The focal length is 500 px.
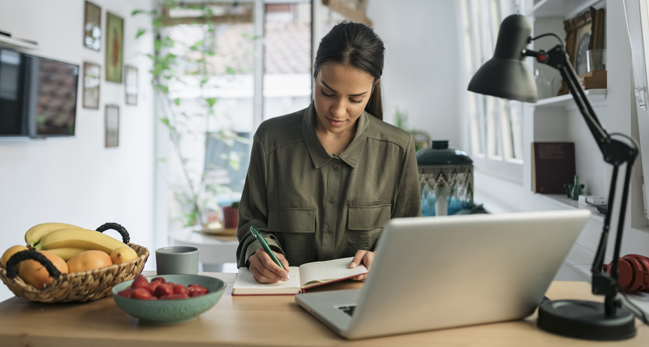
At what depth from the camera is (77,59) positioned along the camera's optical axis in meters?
3.42

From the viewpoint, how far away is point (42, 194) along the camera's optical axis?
10.1ft

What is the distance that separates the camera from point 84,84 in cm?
350

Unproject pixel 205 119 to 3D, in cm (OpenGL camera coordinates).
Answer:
(-111, 50, -460)

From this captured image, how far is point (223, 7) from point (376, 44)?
3667 millimetres

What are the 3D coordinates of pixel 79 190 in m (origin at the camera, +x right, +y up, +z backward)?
(-1.71, -0.12, -3.46)

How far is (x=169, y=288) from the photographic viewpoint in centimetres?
87

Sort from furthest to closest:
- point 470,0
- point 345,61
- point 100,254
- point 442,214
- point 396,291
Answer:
point 470,0 → point 442,214 → point 345,61 → point 100,254 → point 396,291

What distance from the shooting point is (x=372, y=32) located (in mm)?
1399

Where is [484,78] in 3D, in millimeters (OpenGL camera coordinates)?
(294, 174, -916)

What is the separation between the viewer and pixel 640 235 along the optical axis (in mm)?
1373

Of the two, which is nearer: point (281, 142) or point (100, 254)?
point (100, 254)

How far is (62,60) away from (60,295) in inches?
106

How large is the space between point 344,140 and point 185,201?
3440mm

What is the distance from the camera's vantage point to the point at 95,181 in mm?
3650

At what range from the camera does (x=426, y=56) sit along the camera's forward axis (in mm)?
4838

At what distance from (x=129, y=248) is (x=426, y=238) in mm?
657

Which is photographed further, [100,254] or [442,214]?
[442,214]

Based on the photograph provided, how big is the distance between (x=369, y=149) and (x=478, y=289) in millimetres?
718

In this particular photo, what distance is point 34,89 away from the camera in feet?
9.36

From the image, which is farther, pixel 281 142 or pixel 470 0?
pixel 470 0

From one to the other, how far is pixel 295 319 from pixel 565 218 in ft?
1.60

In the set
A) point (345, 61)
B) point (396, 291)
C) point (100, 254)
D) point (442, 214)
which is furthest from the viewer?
point (442, 214)
